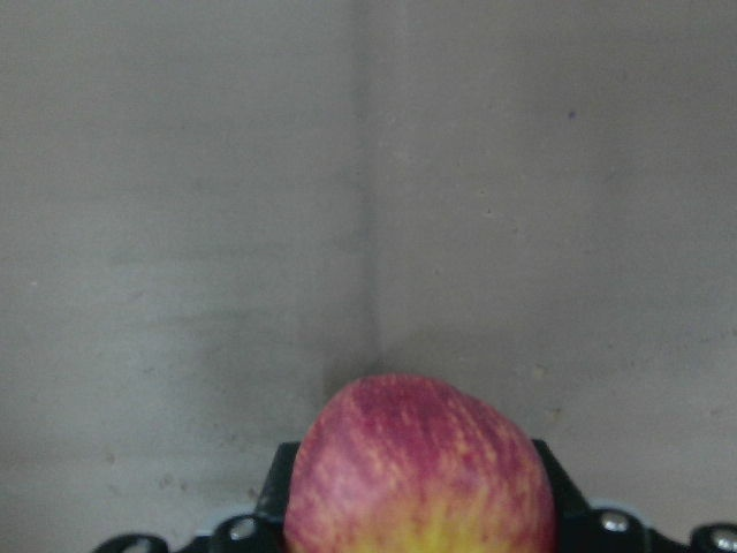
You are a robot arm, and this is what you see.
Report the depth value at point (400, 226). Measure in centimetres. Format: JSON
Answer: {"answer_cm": 16.3}
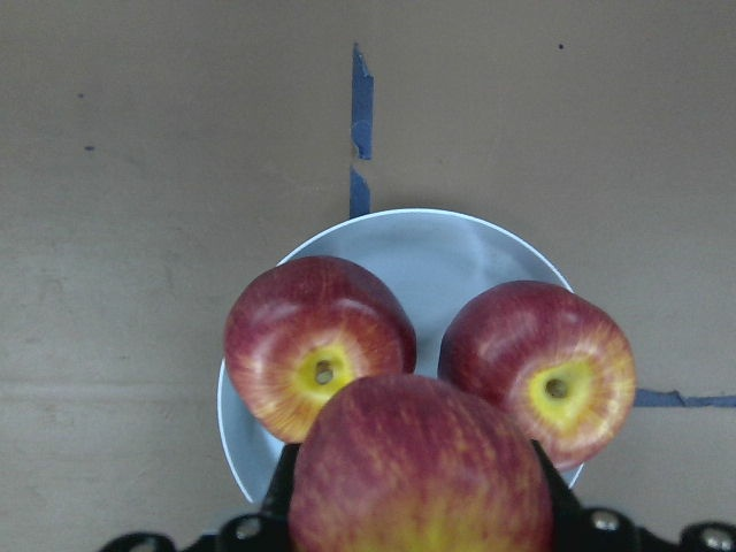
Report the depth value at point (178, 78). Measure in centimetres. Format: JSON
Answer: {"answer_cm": 24.6}
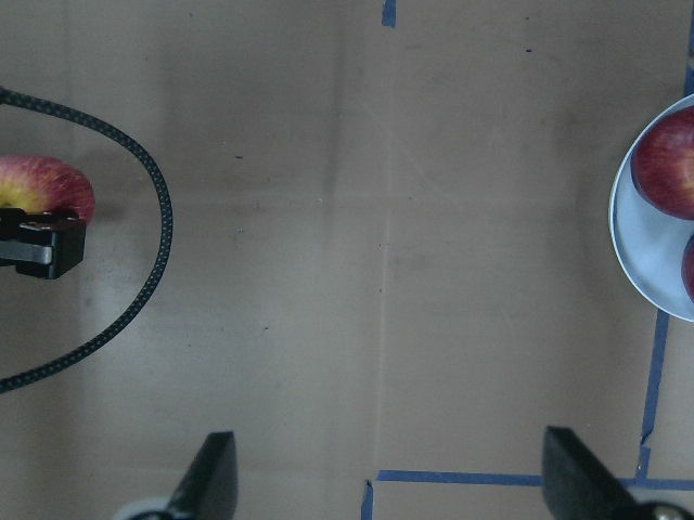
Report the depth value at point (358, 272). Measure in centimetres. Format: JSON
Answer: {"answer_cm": 41.1}
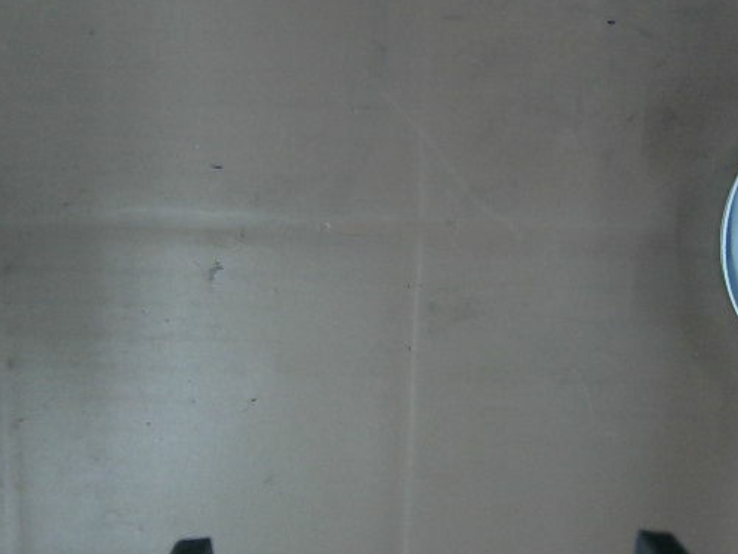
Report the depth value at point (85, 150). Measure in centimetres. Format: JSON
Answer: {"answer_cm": 40.3}
